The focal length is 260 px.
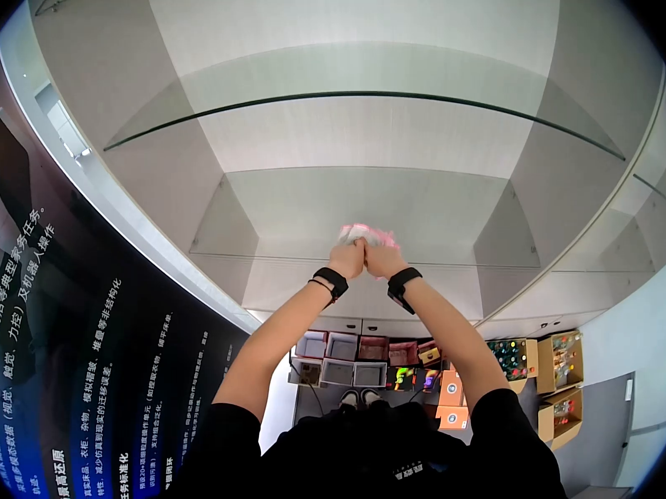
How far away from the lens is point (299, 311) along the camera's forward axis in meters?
0.377

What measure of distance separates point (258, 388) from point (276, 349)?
0.203 ft

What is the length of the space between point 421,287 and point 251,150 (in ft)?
2.086

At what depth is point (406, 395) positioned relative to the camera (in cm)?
113.3

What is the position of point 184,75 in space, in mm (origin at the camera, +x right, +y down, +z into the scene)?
(-379, -458, 466)

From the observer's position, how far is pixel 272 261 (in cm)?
110.0

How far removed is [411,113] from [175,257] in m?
0.723

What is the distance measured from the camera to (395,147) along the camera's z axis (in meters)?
0.681

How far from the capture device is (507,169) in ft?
2.212

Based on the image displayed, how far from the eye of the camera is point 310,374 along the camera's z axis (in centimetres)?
130.9

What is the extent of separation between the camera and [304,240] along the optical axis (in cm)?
105.7

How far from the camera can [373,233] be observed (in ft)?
1.928

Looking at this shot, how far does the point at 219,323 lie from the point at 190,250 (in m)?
0.360

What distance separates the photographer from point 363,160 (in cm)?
73.7

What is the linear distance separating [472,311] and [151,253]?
1.085 meters

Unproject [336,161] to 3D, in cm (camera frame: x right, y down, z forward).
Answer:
(1.3, -26.6, 74.3)

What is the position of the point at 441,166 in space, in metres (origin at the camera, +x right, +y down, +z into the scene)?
(0.343, -0.263, 0.729)
